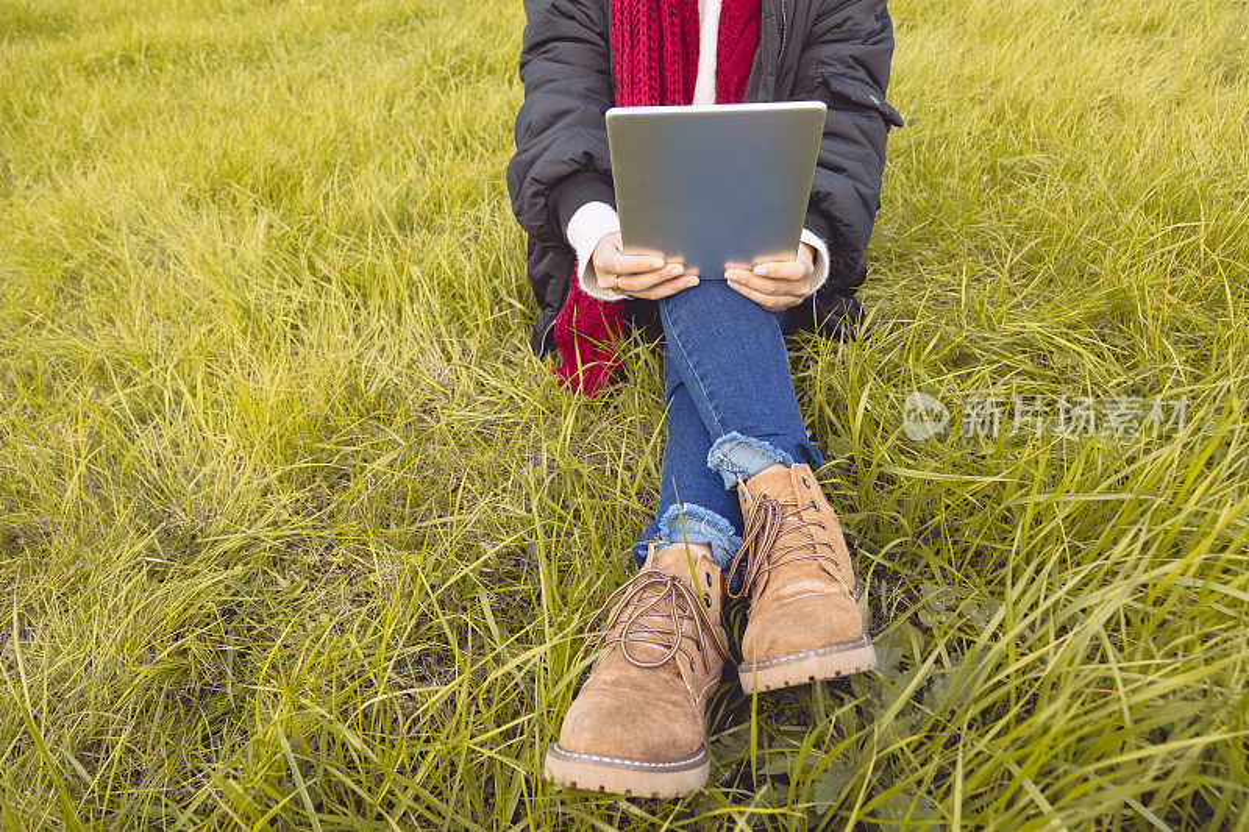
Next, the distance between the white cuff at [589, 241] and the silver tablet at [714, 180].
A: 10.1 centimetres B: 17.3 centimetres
B
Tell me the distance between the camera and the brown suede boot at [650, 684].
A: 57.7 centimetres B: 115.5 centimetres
A
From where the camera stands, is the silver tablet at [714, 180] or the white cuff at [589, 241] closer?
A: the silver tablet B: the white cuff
A
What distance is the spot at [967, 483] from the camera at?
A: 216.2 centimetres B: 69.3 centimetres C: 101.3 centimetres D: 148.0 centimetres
B
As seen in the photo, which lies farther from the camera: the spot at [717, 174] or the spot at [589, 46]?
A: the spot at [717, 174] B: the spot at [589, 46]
B
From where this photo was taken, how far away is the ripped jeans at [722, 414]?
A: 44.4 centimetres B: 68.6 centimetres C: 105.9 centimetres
B
